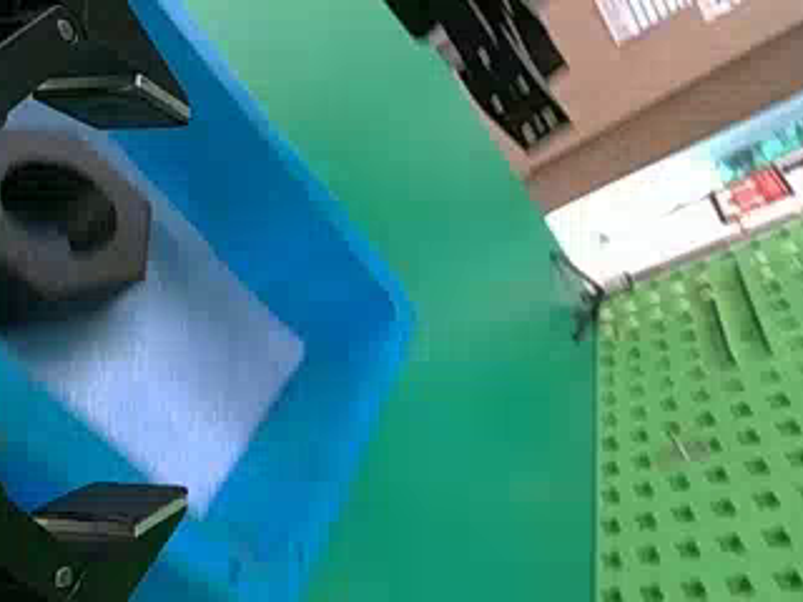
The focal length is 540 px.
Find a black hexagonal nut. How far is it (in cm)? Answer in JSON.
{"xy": [69, 201], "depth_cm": 28.4}
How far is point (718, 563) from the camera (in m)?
0.626
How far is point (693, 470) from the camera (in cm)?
74.1
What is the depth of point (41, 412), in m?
0.193
